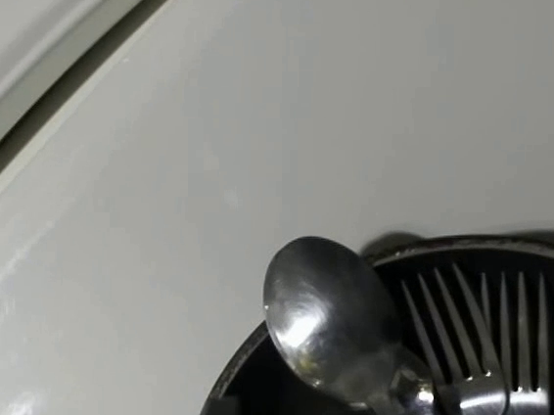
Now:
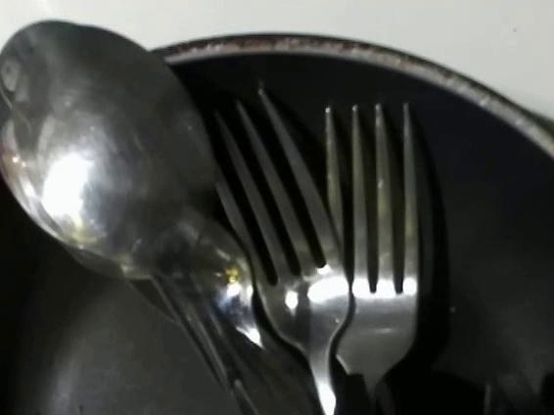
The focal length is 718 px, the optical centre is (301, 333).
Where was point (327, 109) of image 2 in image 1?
[482, 274]
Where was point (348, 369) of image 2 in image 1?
out of view
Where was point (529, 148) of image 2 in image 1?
out of view
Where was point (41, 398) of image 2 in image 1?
out of view
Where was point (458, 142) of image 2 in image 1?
out of view
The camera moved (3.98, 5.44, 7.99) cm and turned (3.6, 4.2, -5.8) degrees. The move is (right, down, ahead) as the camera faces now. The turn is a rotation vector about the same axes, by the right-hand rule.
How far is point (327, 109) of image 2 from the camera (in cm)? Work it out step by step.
Same point in image 1: (482, 274)
Lens distortion: small
Corrected for the turn = (482, 274) rotated by (-3.6, -4.2, 5.8) degrees = (429, 335)
Disparity in y = 335 - 109 = 226 px
Pixels from centre = 335 - 333 = 2 px
Depth = (focal length * move down - pixels from centre * move ahead) / disparity = (718 * 5.44 - 2 * 7.99) / 226 = (3905.92 - 15.98) / 226 = 3889.94 / 226 = 17.2 cm
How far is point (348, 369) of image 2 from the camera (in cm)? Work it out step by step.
Same point in image 1: out of view, so can't triangulate
Depth by eye ≈ 17.9 cm
